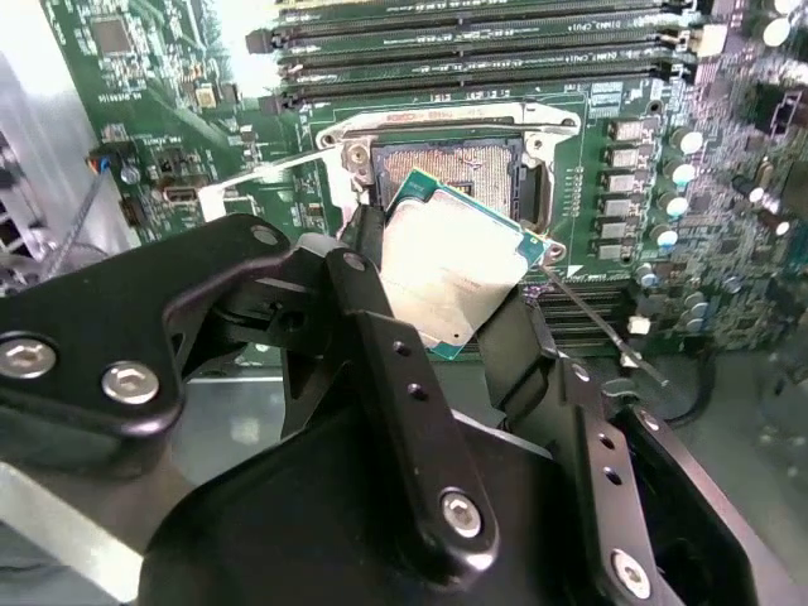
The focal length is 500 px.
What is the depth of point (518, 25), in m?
0.172
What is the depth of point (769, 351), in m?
0.249
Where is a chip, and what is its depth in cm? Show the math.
Location: (110, 34)
Endpoints: (95, 41), (127, 31)
Span in the image = √((127 − 95)² + (41 − 31)²) = 34 px
Real span ≈ 1.3 cm
Depth = focal length × real span / span in the image = 500 × 1.3 / 34 = 19.1 cm
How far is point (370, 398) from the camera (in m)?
0.076
